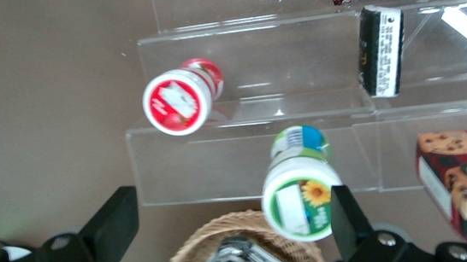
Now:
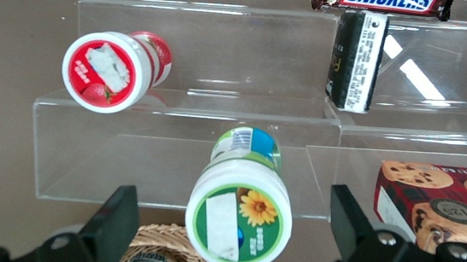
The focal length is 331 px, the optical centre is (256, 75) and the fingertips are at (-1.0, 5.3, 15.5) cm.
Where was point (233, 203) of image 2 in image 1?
[297, 192]
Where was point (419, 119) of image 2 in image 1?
[450, 89]
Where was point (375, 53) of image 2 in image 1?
[396, 44]
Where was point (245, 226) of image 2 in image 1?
[309, 208]
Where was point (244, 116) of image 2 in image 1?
[292, 117]
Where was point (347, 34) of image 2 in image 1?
[368, 32]
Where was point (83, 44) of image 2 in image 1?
[155, 85]
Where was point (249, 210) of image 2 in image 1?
[310, 195]
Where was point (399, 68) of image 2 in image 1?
[424, 45]
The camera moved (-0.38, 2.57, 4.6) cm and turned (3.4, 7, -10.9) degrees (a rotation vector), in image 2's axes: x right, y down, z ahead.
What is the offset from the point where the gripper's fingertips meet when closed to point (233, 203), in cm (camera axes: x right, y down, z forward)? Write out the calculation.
In image 1: (297, 192)
Lens distortion: small
With the camera's turn undone = (297, 192) rotated by (-3.4, -7, 10.9) degrees = (232, 216)
Shift in y = 216 − 203 = 13 px
Pixels from centre = 216 − 75 = 141 px
Depth = (focal length × move down − pixels from centre × move ahead) / shift = (331 × 2.57 − 141 × 4.6) / 13 = (850.67 − 648.6) / 13 = 202.07 / 13 = 15.5 cm
Right of the camera = (x − centre x) × depth / focal length = (233 − 256) × 15.5 / 331 = -1.1 cm
Down from the camera = (y − centre y) × depth / focal length = (203 − 75) × 15.5 / 331 = 6.0 cm
Offset = (right, down, depth) − fingertips = (-1.1, 6.0, 15.5) − (-1.0, 5.3, 15.5) = (-0.1, 0.7, 0.0) cm
Would the fingertips close on that exact spot? yes
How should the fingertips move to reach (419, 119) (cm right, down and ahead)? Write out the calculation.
In image 1: (450, 89)
Lens distortion: small
With the camera's turn undone = (450, 89) rotated by (-3.4, -7, 10.9) degrees = (393, 138)
Shift in x = 393 − 419 = -26 px
Pixels from centre = 393 − 256 = 137 px
Depth = (focal length × move right − pixels from centre × move ahead) / shift = (331 × (-0.38) − 137 × 4.6) / (-26) = (-125.78 − 630.2) / (-26) = -755.98 / (-26) = 29.1 cm
Right of the camera ≈ 14.5 cm
Down from the camera ≈ 3.9 cm
Offset = (right, down, depth) − fingertips = (14.5, 3.9, 29.1) − (-1.0, 5.3, 15.5) = (15.5, -1.4, 13.6) cm
Would the fingertips close on that exact spot? no
